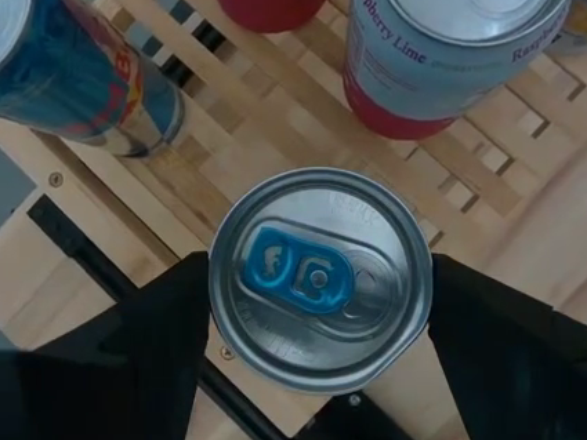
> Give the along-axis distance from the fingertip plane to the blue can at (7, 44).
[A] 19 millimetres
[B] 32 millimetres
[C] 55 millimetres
B
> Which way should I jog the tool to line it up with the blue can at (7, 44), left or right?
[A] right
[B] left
B
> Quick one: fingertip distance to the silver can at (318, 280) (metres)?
0.006 metres
